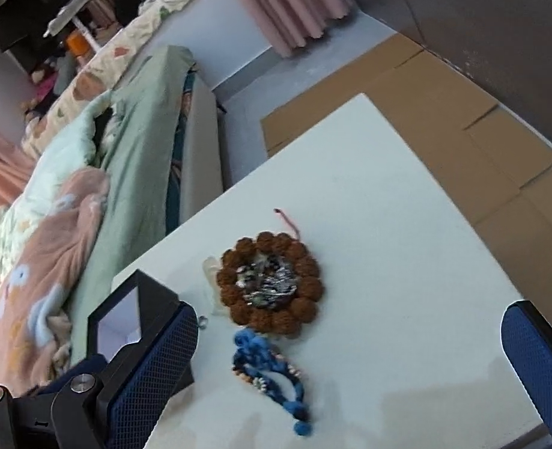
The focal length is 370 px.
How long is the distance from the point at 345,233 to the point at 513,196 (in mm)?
562

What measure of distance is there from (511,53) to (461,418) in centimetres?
73.3

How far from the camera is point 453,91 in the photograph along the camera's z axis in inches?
36.21

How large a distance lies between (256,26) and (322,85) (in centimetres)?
57.5

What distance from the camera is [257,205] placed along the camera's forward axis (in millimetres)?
401

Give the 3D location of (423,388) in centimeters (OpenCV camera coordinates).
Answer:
(8.3, 10.0, 19.4)

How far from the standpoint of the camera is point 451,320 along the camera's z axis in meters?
0.205

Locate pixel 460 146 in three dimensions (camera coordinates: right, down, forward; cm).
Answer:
(44.7, -19.0, 81.1)

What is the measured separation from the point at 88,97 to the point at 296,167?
175.0 cm

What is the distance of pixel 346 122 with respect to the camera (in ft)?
1.245

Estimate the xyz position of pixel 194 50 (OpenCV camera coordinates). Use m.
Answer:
(-0.429, -0.836, 1.653)

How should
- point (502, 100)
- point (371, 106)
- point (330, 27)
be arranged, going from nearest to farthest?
1. point (371, 106)
2. point (502, 100)
3. point (330, 27)

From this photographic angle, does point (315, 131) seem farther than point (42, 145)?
No

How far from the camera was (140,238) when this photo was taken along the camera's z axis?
2.181 feet

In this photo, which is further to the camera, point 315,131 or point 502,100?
point 502,100

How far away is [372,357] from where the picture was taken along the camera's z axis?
0.229 m

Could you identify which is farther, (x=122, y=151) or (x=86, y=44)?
(x=86, y=44)

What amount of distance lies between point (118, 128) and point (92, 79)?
2.881ft

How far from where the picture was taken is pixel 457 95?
0.903 meters

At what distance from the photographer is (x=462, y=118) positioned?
84.8 cm

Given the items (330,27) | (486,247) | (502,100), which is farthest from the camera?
(330,27)

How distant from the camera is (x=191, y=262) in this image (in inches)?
16.56

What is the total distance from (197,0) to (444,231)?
67.16 inches
